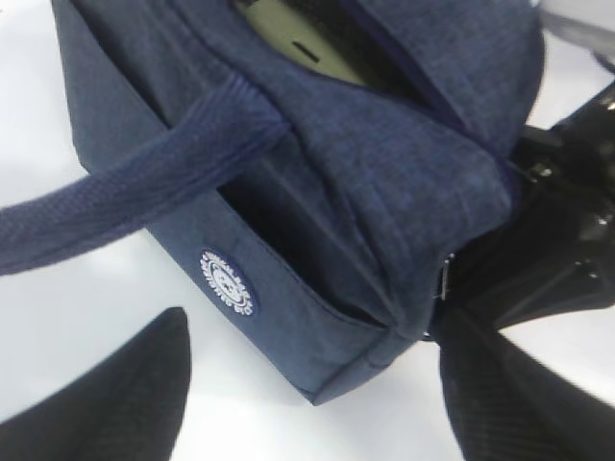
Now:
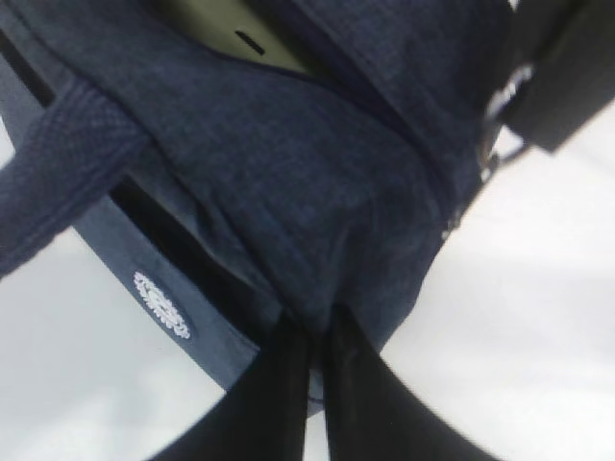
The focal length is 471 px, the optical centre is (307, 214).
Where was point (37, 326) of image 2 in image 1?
[77, 304]
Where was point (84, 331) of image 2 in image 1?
[119, 313]
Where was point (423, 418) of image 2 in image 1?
on the gripper
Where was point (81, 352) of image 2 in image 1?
[115, 332]
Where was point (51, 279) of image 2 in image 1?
[92, 262]
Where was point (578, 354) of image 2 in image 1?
[579, 379]
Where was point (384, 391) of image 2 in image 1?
on the gripper
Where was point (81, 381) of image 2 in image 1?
hidden
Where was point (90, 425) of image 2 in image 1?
hidden
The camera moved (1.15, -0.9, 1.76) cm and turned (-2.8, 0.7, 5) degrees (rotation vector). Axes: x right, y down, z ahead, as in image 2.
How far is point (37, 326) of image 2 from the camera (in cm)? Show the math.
Match in image 1: (77, 304)
Lens distortion: small
Without the rotation = (77, 304) rotated by (2.8, -0.7, -5) degrees = (80, 301)
Parallax in x = 80 − 37 = 43 px
Pixels from centre = 80 − 307 = -227 px
Depth = (focal length × move right − pixels from centre × move ahead) ÷ parallax = (471 × 1.15 − (-227) × 1.76) ÷ 43 = (541.65 − (-399.52)) ÷ 43 = 941.17 ÷ 43 = 21.9 cm
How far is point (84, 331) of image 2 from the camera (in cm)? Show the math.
Match in image 1: (119, 313)
Lens distortion: small
Without the rotation = (119, 313) rotated by (2.8, -0.7, -5) degrees = (123, 306)
Parallax in x = 123 − 84 = 39 px
Pixels from centre = 123 − 307 = -184 px
Depth = (focal length × move right − pixels from centre × move ahead) ÷ parallax = (471 × 1.15 − (-184) × 1.76) ÷ 39 = (541.65 − (-323.84)) ÷ 39 = 865.49 ÷ 39 = 22.2 cm
